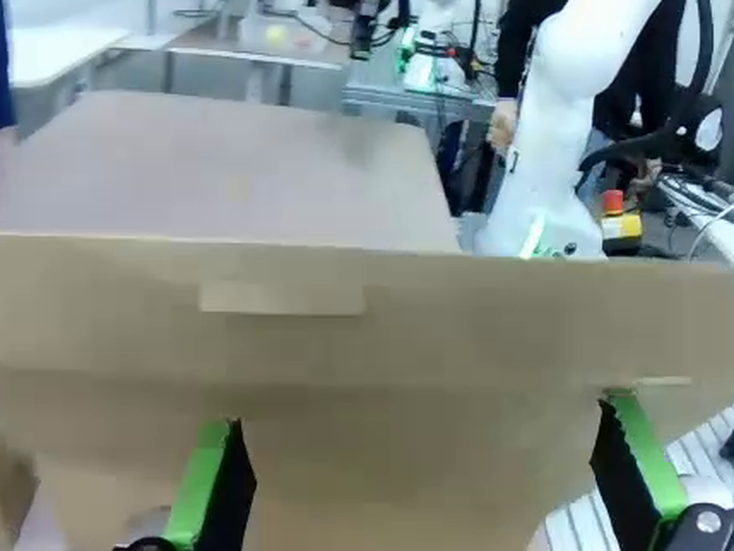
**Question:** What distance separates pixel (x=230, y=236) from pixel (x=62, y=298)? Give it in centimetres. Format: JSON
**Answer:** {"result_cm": 53.1}

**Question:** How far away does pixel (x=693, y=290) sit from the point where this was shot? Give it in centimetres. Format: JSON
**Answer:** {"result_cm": 11.6}

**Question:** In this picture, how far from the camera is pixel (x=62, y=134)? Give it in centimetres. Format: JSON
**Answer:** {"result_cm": 80.4}

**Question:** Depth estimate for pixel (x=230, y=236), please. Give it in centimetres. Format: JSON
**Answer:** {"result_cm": 63.1}

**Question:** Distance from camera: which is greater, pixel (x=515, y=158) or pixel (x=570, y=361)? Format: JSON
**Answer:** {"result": "pixel (x=515, y=158)"}

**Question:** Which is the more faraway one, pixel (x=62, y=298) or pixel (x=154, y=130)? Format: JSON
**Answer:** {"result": "pixel (x=154, y=130)"}

